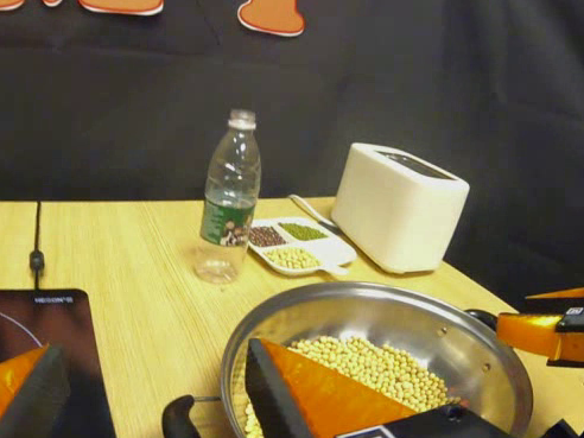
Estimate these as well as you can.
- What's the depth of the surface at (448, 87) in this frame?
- 94.2 cm
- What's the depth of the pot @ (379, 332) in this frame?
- 35.2 cm
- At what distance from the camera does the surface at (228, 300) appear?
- 39.0 cm
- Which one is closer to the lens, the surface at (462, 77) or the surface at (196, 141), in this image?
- the surface at (196, 141)
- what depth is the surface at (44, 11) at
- 43.7 cm
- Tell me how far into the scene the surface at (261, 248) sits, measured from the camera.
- 47.9 cm
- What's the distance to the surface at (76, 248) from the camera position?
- 41.9 cm
